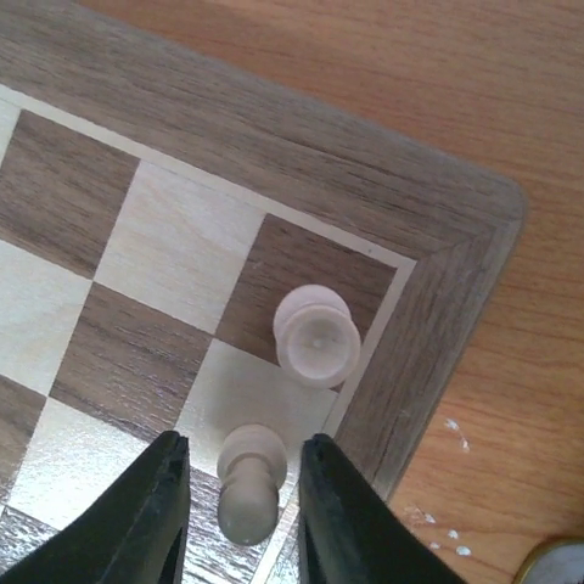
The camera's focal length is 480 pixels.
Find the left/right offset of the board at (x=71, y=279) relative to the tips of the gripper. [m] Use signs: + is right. -0.041
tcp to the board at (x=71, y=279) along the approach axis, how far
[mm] 28
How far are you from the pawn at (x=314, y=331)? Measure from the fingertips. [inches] 1.4
